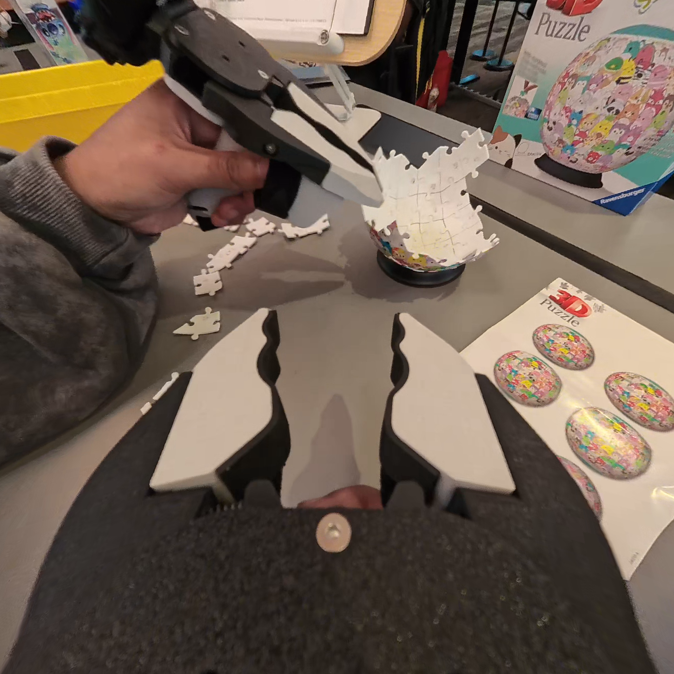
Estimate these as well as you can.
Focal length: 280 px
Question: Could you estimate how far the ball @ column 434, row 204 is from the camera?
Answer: roughly 11.7 inches

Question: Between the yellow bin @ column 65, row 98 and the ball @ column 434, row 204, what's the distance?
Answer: roughly 23.6 inches

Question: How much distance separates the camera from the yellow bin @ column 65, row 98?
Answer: roughly 17.6 inches

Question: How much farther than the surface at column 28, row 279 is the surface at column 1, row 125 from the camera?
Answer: roughly 5.8 inches

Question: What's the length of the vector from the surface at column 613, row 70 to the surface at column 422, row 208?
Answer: roughly 8.4 inches

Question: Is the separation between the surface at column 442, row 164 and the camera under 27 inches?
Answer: yes

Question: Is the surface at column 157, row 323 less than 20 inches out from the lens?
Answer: yes

